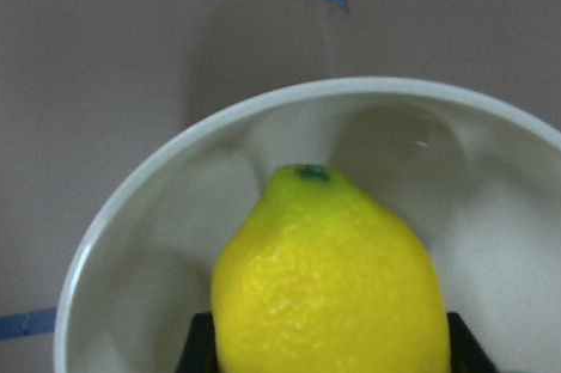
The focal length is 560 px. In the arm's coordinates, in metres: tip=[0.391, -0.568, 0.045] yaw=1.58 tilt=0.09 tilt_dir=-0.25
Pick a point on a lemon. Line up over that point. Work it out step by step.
Lemon: pixel (331, 309)
Where the gripper would land: (319, 267)
Gap right in the image ≈ 0.000 m
Gap up in the image ≈ 0.026 m (as if seen from straight overhead; perspective puts the point's pixel below the landing spot)
Image right, in the arm's axes = (cos(yaw), sin(yaw)) = (cos(1.58), sin(1.58)) = (-0.009, 1.000)
Image up, in the arm's axes = (-sin(yaw), cos(yaw)) = (-1.000, -0.009)
Move = gap right · image right + gap up · image up = 0.000 · (-0.009, 1.000) + 0.026 · (-1.000, -0.009) = (-0.026, 0.000) m
Target = tip + move = (0.391, -0.568) + (-0.026, 0.000) = (0.365, -0.568) m
Length of the move = √((-0.026)² + 0.000²) = 0.026 m
Lined up already (within 0.02 m)? 0.026 ≥ 0.02, so no
